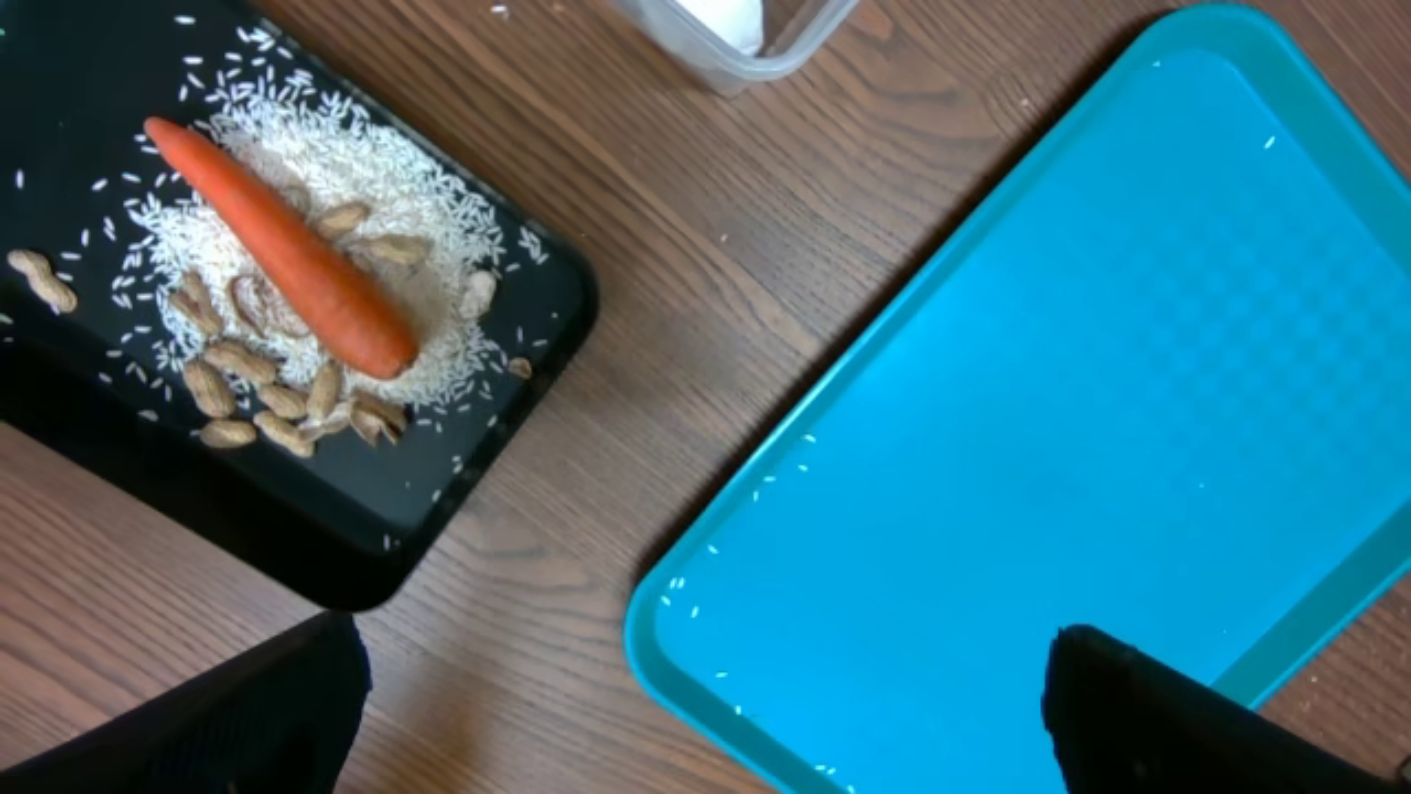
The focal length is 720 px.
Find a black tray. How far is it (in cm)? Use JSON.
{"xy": [331, 519], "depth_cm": 32.8}
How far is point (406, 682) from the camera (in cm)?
35.2
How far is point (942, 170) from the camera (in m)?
0.321
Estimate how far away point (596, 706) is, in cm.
36.4
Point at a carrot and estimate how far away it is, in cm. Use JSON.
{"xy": [356, 320], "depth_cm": 27.8}
